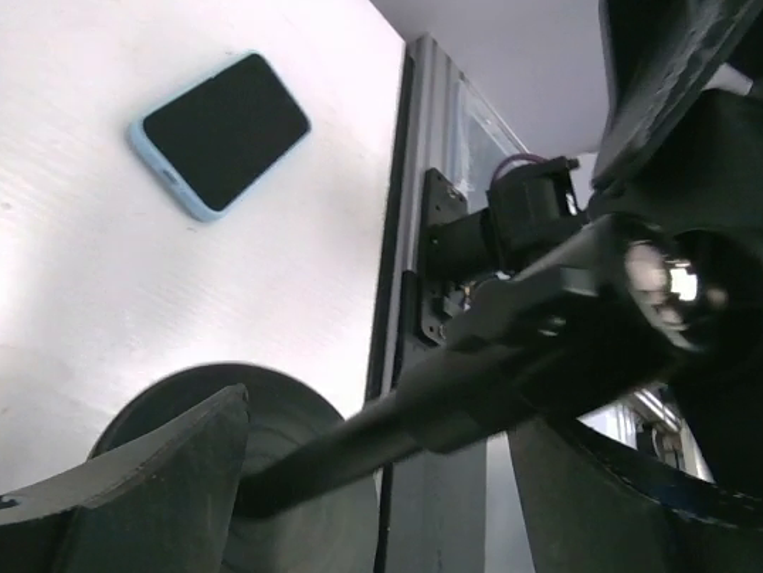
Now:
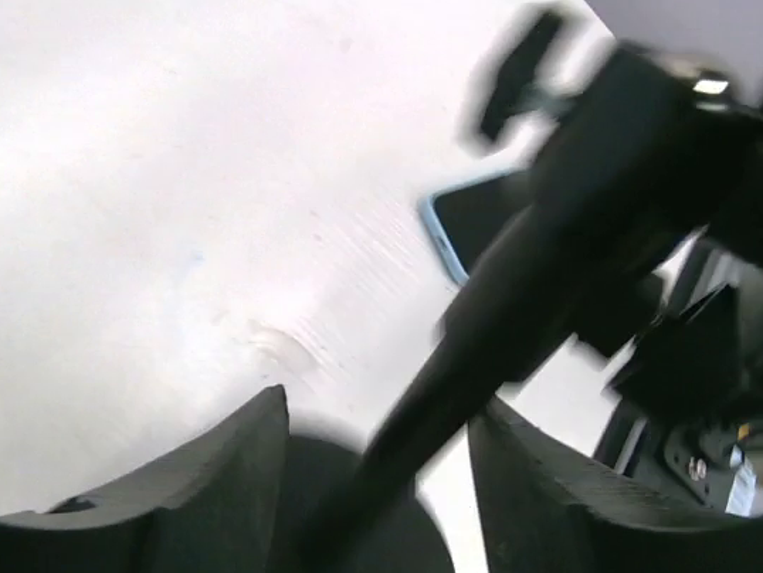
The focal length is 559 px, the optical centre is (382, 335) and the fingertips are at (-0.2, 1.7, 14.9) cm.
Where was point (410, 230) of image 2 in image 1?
[126, 169]
